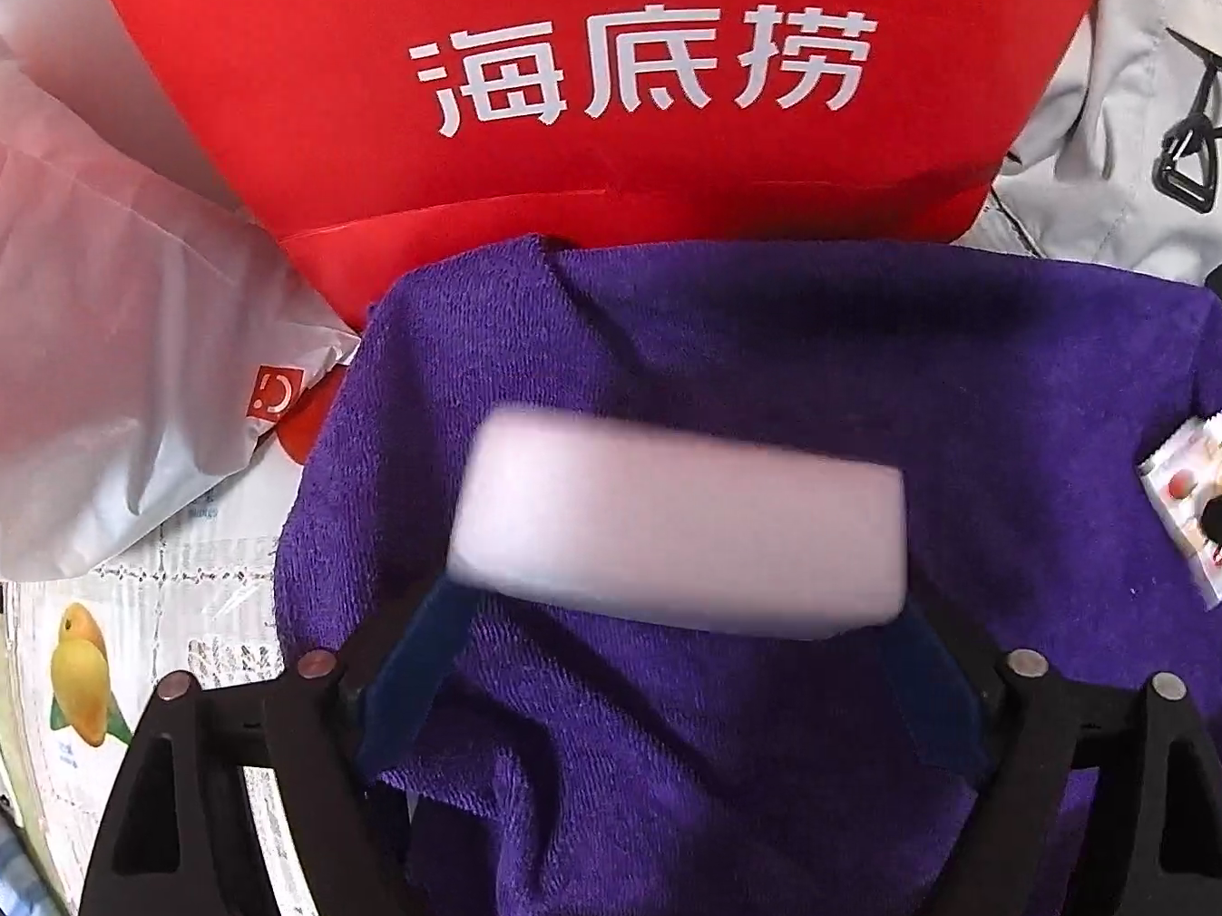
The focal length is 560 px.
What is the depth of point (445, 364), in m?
0.137
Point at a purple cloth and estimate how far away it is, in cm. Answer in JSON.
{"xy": [622, 785], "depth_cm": 11.7}
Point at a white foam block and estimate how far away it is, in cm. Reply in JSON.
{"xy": [577, 511], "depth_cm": 9.2}
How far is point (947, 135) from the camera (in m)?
0.122
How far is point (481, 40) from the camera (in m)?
0.087
